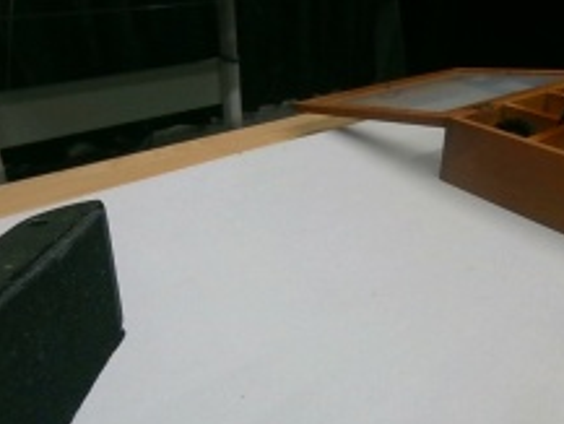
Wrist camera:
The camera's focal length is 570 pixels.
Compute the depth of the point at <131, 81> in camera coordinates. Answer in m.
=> 1.877 m
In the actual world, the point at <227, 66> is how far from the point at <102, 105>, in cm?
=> 42.0 cm
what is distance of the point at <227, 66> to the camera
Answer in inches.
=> 76.9 in
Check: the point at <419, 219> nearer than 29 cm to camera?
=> no
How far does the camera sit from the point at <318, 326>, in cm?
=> 28.1 cm
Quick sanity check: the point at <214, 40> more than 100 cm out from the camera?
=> yes
